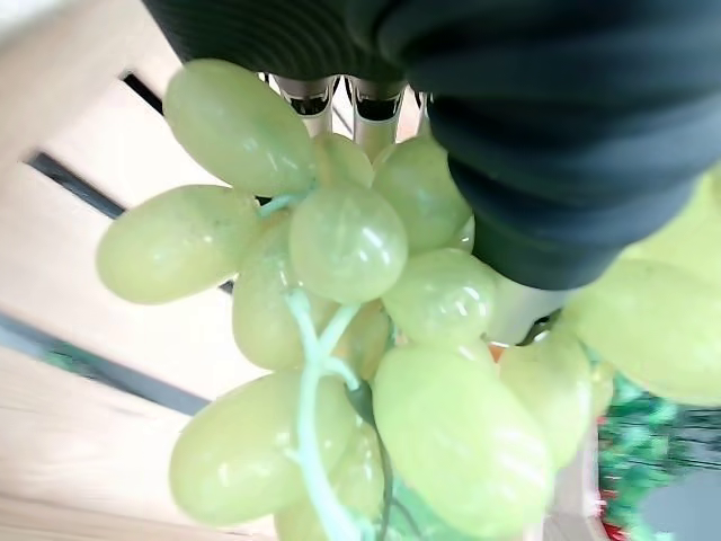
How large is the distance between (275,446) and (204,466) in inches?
0.59

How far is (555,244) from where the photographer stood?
0.211ft

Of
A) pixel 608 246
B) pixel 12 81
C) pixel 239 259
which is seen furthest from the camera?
pixel 12 81

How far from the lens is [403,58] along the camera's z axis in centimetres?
5.6

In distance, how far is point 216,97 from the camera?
0.253ft

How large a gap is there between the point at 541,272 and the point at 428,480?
51 millimetres

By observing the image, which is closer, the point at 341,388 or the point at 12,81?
the point at 341,388

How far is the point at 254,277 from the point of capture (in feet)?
0.278

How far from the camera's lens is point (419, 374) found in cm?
8.0

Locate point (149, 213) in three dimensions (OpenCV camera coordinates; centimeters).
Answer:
(-5.0, -1.8, 8.0)

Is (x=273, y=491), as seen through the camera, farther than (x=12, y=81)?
No

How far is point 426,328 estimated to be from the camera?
3.16 inches

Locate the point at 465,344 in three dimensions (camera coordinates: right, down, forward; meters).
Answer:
(0.023, 0.013, 0.083)

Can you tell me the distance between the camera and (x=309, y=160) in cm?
9.0

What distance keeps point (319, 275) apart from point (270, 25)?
4.9 centimetres

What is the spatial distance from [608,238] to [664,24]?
0.105 feet

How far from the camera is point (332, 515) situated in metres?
0.076

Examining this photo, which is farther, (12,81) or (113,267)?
(12,81)

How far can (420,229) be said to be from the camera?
0.089 metres

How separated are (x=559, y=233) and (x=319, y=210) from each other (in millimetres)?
45

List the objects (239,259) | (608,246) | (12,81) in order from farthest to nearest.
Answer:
(12,81), (239,259), (608,246)

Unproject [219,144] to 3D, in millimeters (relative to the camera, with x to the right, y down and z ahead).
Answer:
(-34, -33, 81)

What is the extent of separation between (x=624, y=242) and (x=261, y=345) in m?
0.079
